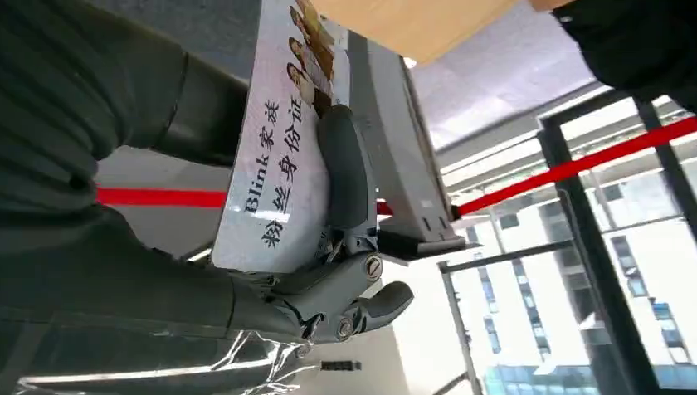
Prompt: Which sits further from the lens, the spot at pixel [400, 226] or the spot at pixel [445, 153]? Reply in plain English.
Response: Measured from the camera, the farther of the spot at pixel [445, 153] and the spot at pixel [400, 226] is the spot at pixel [445, 153].

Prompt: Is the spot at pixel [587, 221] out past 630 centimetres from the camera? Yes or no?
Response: no

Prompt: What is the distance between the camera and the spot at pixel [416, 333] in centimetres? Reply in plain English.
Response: From the lens, the spot at pixel [416, 333] is about 325 centimetres away.

